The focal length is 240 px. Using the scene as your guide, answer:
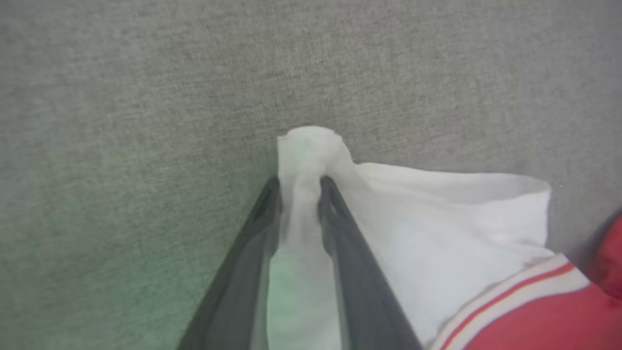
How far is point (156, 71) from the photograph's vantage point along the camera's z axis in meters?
0.08

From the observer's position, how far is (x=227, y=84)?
0.275 ft

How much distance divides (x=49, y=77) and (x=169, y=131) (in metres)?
0.04

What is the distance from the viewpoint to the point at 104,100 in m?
0.08

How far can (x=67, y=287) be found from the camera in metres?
0.08

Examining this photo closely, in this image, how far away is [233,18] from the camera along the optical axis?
0.08m

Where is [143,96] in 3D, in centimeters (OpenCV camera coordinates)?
(-5.5, -2.3, 7.8)

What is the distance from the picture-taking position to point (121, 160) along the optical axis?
78 mm

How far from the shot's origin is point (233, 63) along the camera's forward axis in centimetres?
8.3

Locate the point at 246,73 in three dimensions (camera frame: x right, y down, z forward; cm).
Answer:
(-2.3, -3.3, 8.5)

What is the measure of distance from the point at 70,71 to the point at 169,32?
0.110ft

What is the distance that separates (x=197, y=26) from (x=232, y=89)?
23 mm

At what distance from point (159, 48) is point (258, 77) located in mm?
33

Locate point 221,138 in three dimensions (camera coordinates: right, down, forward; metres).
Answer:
(-0.032, -0.010, 0.086)

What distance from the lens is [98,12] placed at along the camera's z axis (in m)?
0.07

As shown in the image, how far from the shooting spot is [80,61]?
0.07 metres

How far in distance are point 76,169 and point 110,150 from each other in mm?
12

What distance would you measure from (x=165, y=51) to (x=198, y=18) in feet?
0.05
